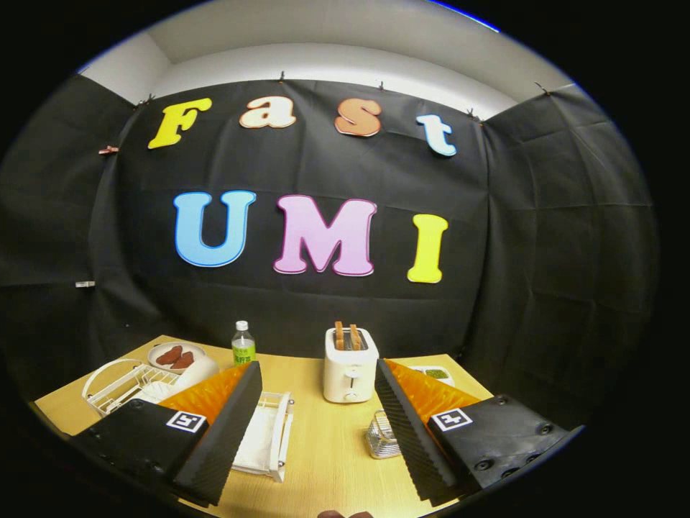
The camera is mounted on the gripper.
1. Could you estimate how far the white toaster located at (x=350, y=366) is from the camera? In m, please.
0.455
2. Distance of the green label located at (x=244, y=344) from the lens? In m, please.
0.500
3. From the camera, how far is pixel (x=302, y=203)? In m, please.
0.785
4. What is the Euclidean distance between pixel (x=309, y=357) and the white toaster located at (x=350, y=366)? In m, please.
0.402
